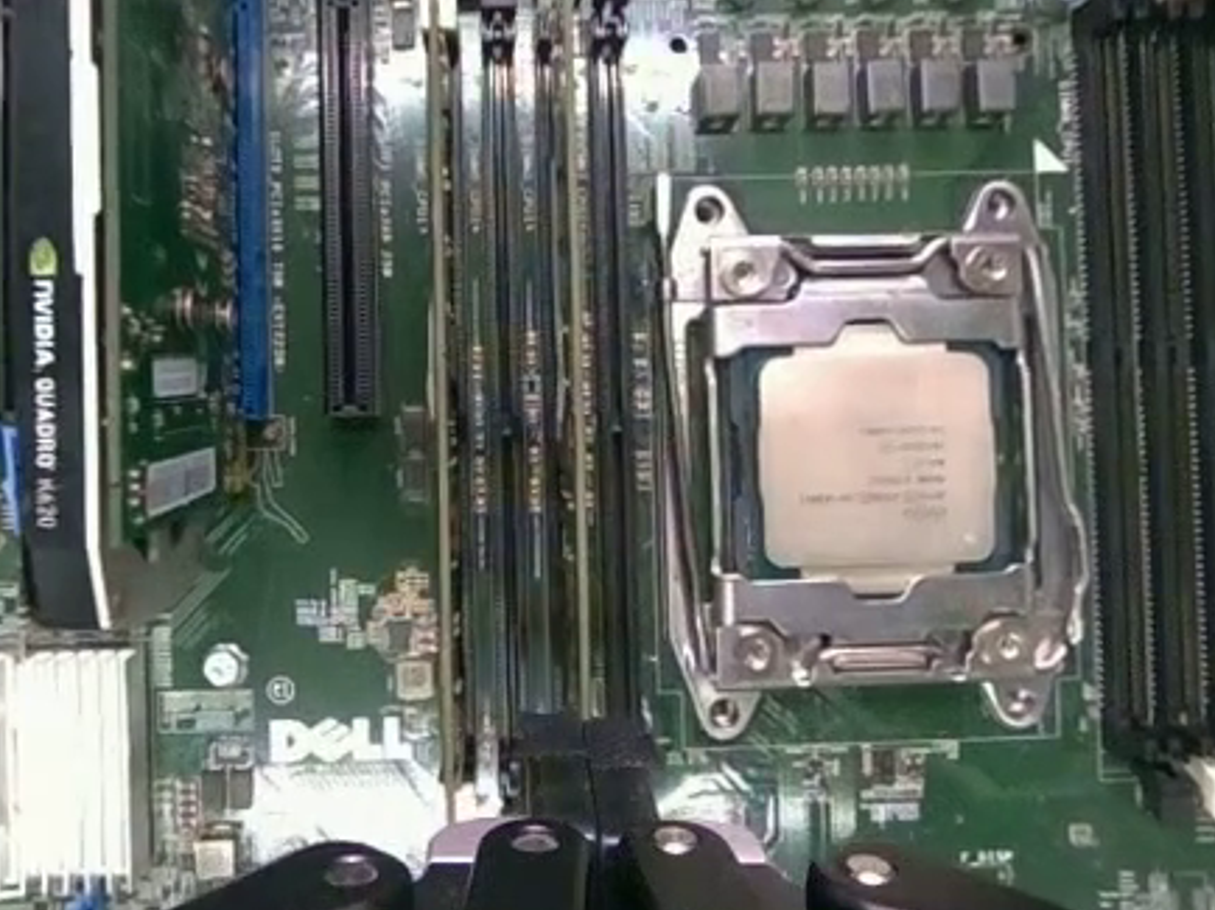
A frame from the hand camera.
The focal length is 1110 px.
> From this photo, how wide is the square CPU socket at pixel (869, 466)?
Approx. 4.4cm
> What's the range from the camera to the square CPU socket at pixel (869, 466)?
Approx. 20.3cm
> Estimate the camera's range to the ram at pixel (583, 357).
Approx. 20.8cm
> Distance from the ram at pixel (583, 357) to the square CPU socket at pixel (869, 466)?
Approx. 5.6cm
